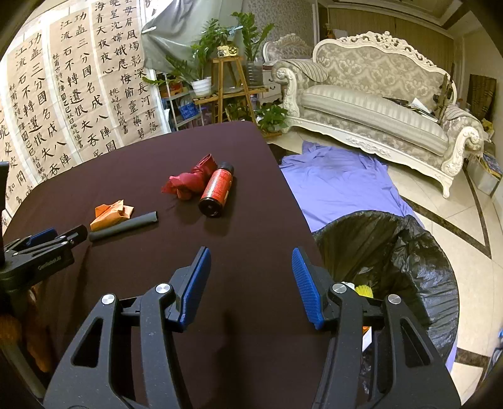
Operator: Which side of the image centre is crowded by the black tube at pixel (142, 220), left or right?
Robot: left
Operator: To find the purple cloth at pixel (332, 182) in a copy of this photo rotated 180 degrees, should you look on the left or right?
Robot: left
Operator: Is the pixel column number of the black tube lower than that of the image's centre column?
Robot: yes
